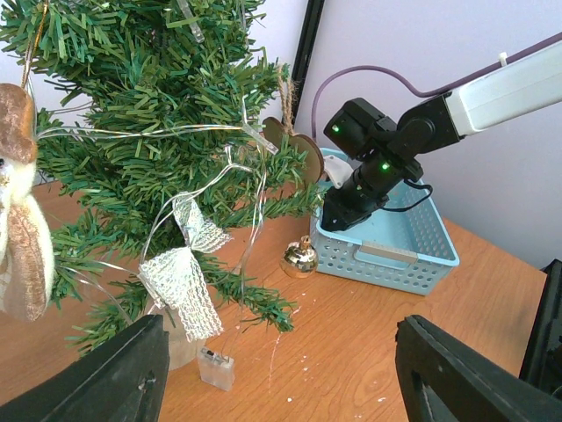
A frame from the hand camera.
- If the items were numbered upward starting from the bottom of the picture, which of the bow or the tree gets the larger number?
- the tree
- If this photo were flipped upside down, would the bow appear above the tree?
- yes
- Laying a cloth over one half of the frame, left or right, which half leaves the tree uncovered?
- right
